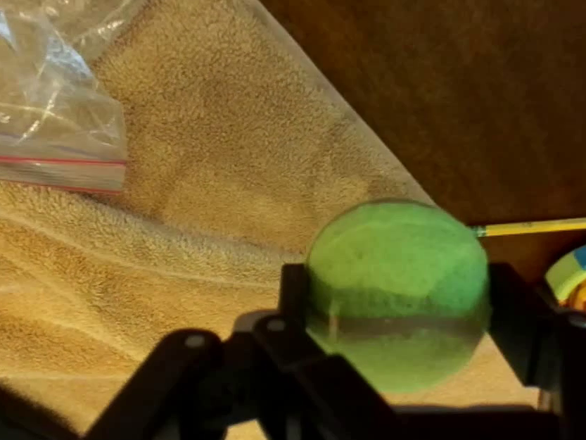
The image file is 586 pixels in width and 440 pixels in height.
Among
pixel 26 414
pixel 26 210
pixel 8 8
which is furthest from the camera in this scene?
pixel 26 414

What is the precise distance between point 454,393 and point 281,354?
0.374 metres

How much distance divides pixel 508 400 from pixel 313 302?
36.7 centimetres

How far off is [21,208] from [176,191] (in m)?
0.077

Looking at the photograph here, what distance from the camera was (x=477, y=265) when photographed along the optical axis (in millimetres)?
149

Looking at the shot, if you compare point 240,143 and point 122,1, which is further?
point 240,143

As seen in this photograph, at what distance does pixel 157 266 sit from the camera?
290 mm

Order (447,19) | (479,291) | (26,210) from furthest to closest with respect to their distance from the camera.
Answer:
(26,210), (447,19), (479,291)

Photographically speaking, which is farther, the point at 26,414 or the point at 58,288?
the point at 26,414

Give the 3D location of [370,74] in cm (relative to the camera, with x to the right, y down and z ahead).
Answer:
(3.8, -7.2, 25.5)

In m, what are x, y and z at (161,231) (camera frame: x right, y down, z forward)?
(-0.073, 0.007, 0.287)

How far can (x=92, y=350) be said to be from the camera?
1.159 feet

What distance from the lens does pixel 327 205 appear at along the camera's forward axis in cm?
30.2

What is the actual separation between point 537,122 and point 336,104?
0.364ft

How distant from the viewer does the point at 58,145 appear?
0.238 meters

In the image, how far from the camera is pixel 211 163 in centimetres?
27.8

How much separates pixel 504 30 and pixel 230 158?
5.85 inches

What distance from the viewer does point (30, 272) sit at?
0.305m

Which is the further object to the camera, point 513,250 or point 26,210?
point 513,250

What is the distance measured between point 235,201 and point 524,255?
19.8 centimetres

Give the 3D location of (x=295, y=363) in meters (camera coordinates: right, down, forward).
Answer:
(0.001, 0.028, 0.101)

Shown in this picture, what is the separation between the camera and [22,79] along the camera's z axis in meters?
0.220

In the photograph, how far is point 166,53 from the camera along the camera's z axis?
0.234 meters
